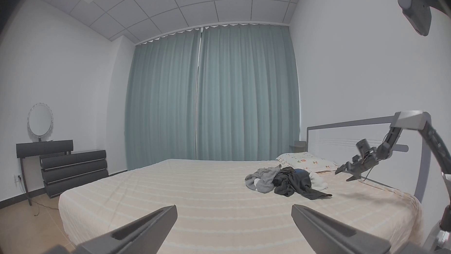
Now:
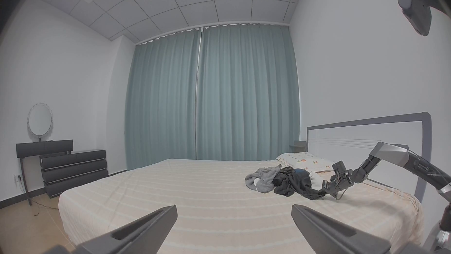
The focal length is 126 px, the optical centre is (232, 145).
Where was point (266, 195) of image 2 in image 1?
[266, 195]
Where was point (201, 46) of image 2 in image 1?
[201, 46]
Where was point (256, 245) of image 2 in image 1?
[256, 245]
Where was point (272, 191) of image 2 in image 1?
[272, 191]
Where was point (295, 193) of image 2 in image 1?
[295, 193]
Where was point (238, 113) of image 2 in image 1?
[238, 113]
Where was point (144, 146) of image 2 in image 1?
[144, 147]
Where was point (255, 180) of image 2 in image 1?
[255, 180]
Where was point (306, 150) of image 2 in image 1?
[306, 150]
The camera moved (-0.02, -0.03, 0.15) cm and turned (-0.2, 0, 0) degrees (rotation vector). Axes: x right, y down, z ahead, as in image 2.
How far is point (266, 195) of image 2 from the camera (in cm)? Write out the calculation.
Same point in image 1: (266, 195)
Lens distortion: small
With the camera's turn undone = (266, 195) rotated by (0.2, 0, 0) degrees = (266, 194)
Parallax in y = 194 - 195 = -1 px, too small to triangulate
Depth by eye: about 64.0 cm
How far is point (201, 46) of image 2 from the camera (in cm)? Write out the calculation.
Same point in image 1: (201, 46)
Lens distortion: too large to triangulate
Depth by eye: about 189.6 cm
